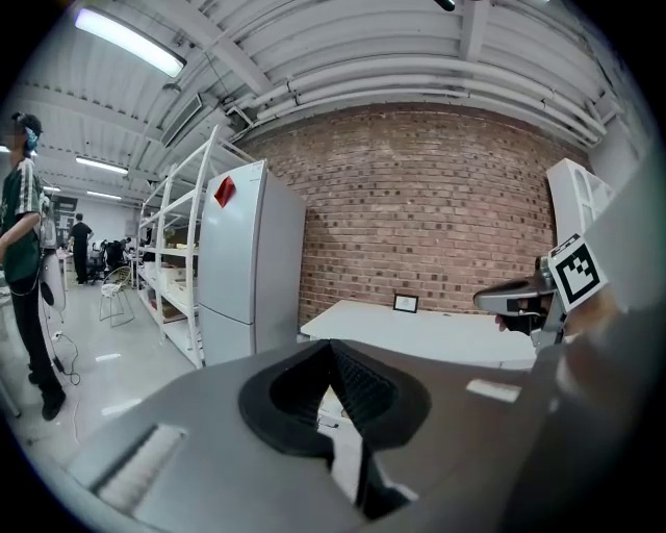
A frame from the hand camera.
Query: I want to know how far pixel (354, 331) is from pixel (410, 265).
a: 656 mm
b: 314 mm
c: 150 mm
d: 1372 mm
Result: a
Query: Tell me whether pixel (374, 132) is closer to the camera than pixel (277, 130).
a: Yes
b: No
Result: a
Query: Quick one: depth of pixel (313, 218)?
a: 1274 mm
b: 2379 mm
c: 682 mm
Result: a
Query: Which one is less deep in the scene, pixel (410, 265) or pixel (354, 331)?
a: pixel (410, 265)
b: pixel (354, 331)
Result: b
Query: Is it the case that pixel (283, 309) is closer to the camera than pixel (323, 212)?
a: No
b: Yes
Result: b
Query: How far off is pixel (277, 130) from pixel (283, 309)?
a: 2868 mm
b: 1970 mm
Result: b
